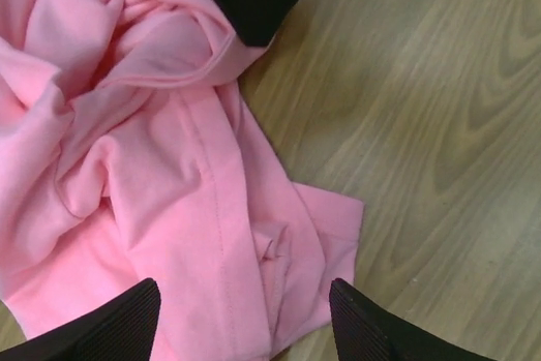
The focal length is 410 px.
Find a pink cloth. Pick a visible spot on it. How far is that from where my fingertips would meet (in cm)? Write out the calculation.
Where the fingertips would meet: pixel (243, 281), depth ~ 14.9 cm
Pink cloth: pixel (119, 164), depth ~ 19.2 cm
Ahead = object depth - fingertip depth = 19.2 - 14.9 = 4.3 cm
Right of the fingertips ~ -6.1 cm
Down from the fingertips ~ -5.1 cm
Distance = sqrt(ahead**2 + right**2 + down**2) = sqrt(4.3**2 + (-6.1)**2 + (-5.1)**2) = 9.0 cm
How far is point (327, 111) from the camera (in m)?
0.223
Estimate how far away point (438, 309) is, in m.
0.204
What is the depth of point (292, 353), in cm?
22.1
